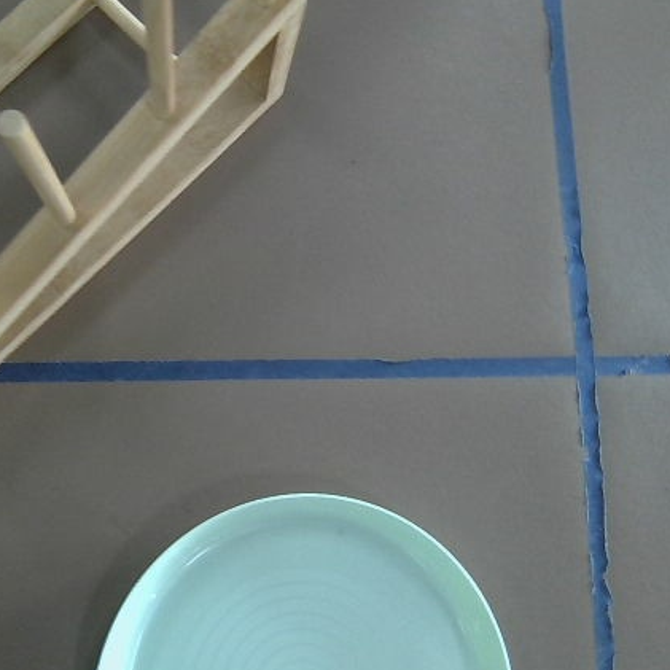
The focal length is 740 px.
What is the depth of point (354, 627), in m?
0.341
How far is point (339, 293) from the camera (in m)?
0.367
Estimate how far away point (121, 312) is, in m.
0.359
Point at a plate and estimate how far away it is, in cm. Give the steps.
Location: (306, 618)
Endpoints: (116, 619), (494, 619)
Size in the image = 494 - 116 = 378 px
Real size ≈ 16.9 cm
Distance = focal length × real size / size in the image = 740 × 16.9 / 378 = 33.1 cm
